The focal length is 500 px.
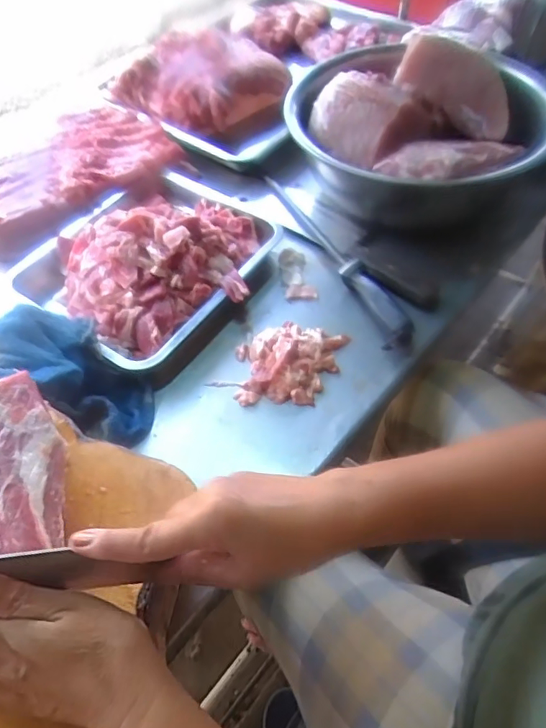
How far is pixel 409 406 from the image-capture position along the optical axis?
24.07 inches

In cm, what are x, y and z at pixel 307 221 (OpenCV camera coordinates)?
(5.1, -20.9, 73.8)

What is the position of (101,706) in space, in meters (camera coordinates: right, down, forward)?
(-0.095, 0.189, 0.271)

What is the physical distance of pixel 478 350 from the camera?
1.315 m

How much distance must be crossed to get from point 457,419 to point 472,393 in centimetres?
3.9

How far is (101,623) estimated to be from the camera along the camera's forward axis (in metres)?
0.283

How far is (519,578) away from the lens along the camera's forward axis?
42.9 cm

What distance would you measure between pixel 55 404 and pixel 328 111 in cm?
52.6

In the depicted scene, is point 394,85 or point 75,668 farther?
point 394,85

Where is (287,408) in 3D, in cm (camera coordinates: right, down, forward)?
(1.7, 5.2, 56.4)

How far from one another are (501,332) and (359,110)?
853 mm

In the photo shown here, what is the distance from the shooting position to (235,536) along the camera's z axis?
29.4 centimetres

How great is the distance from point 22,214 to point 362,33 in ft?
2.676

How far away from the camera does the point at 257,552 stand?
29.4cm

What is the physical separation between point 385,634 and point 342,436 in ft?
0.642

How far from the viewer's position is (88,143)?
81.2 centimetres

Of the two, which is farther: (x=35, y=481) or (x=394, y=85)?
(x=394, y=85)

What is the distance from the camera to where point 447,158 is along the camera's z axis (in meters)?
0.650

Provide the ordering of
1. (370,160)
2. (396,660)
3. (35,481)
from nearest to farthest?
(35,481)
(396,660)
(370,160)

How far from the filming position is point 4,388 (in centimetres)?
37.6

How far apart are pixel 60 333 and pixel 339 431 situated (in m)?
0.325

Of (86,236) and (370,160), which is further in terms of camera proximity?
(370,160)

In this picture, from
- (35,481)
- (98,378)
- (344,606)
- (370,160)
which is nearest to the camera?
(35,481)
